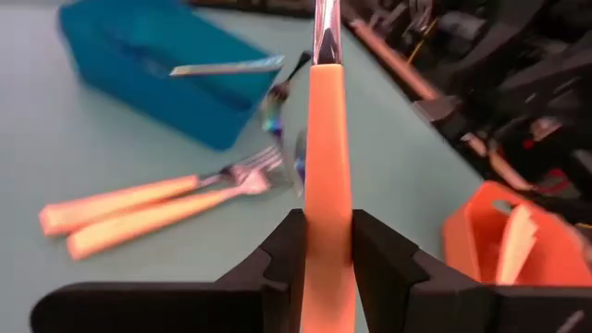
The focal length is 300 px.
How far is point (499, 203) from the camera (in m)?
0.38
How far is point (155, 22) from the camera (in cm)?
35.0
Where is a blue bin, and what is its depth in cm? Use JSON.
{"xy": [134, 37], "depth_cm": 36.0}
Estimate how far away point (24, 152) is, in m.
0.23
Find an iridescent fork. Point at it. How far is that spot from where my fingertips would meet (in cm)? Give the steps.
Where the fingertips would meet: pixel (326, 221), depth ≈ 11.0 cm
Iridescent fork: pixel (65, 216), depth ≈ 20.6 cm
Forward = object depth - fingertip depth = 20.6 - 11.0 = 9.6 cm
Right of the fingertips ≈ -17.2 cm
Down from the fingertips ≈ 1.4 cm
Straight-line distance = √(forward² + right² + down²) = √(9.6² + (-17.2)² + 1.4²) = 19.7 cm
